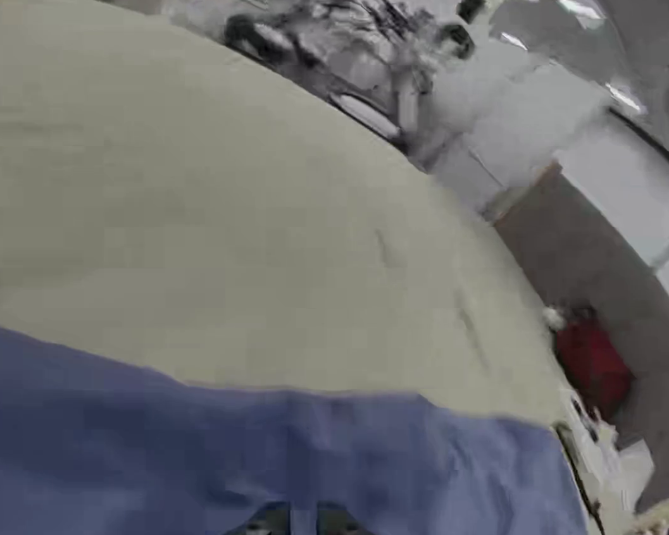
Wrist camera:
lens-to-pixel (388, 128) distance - 2463 millimeters
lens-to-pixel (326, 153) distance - 535 millimeters
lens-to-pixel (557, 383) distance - 614 millimeters
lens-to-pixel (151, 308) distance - 161 millimeters
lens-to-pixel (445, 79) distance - 3684 millimeters
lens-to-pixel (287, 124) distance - 517 millimeters
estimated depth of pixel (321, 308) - 254 millimeters
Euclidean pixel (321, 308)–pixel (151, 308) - 123 millimeters
